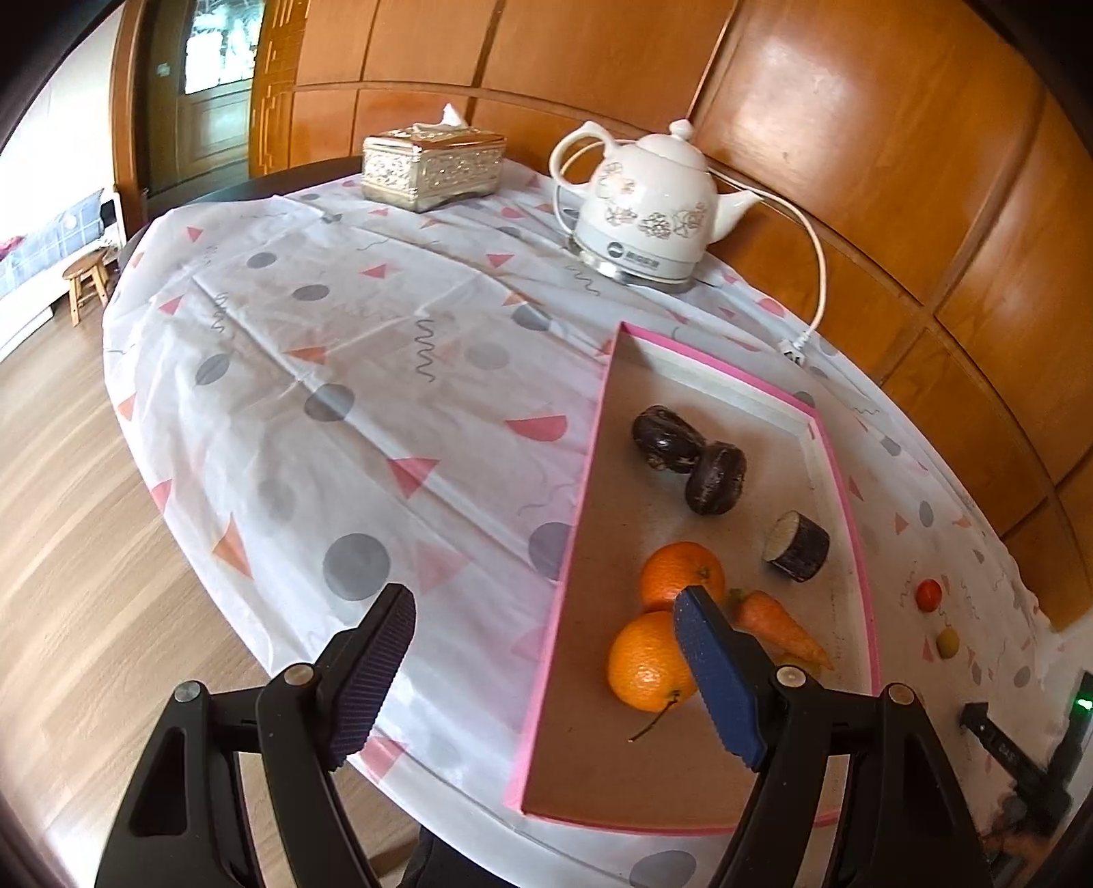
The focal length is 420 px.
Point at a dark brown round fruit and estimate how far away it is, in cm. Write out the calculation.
Position in the image: (666, 439)
Edge pixels: (636, 418), (694, 465)
Apparent size = √((694 − 636)² + (465 − 418)²) = 75 px
Real size ≈ 4.1 cm
Distance = focal length × real size / apparent size = 420 × 4.1 / 75 = 23.0 cm
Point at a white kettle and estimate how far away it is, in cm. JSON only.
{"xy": [654, 207], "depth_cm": 34.2}
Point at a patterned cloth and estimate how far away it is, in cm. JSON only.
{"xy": [354, 396], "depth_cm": 22.1}
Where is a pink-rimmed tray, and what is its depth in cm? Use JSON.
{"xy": [578, 772], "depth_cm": 13.4}
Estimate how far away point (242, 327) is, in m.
0.235
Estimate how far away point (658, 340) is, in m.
0.291
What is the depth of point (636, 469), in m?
0.237
